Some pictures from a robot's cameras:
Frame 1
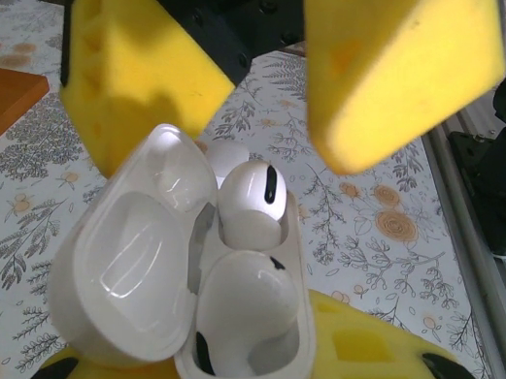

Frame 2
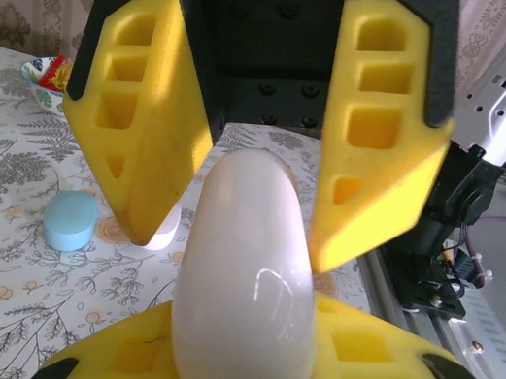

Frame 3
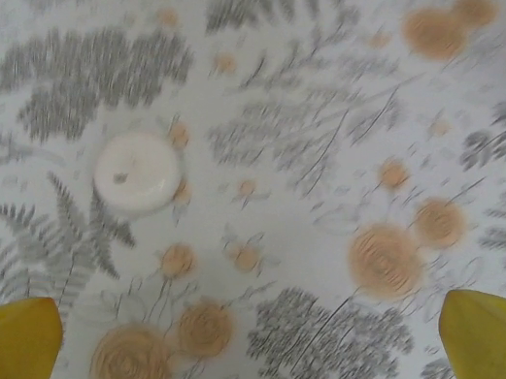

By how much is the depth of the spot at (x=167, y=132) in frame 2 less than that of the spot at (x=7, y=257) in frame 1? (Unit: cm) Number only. 16.9
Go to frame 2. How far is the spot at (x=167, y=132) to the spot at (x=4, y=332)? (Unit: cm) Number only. 23.6
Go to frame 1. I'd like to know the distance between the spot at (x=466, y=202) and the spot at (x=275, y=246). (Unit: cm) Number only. 38.6
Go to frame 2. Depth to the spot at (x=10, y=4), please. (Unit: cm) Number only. 62.1
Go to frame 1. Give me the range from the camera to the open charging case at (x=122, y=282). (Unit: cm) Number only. 5.2
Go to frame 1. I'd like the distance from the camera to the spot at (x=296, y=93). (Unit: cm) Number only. 52.1
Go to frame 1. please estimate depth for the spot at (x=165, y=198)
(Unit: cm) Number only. 7.3
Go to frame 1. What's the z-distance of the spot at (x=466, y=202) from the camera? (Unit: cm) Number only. 39.7
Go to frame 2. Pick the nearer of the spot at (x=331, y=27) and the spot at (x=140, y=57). spot at (x=140, y=57)
